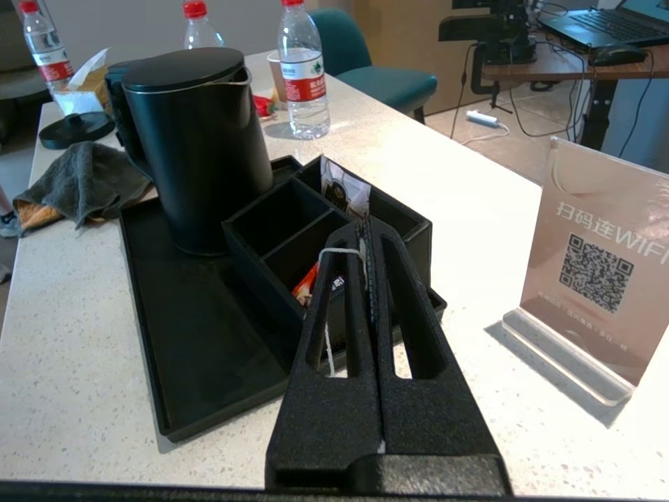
### Suppose the right side of the image were blacked out. Would the black kettle be hidden?
no

### For a grab at the centre of this view, which way should the robot correct to get the black kettle, right or left?
left

